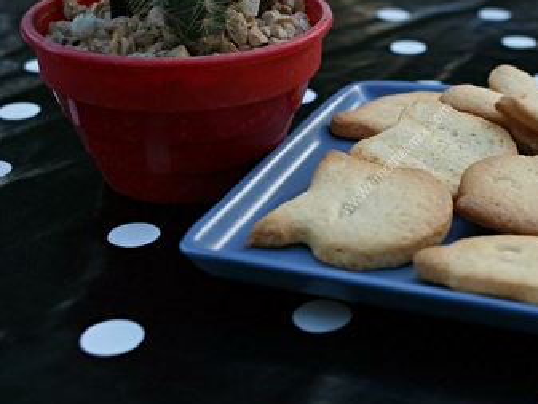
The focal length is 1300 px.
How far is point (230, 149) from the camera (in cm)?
46.8
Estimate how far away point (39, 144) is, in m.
0.52
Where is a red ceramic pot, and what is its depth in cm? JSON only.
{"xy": [178, 104], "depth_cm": 44.2}
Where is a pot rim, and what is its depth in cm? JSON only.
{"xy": [170, 61], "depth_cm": 43.3}
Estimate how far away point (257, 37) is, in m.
0.46
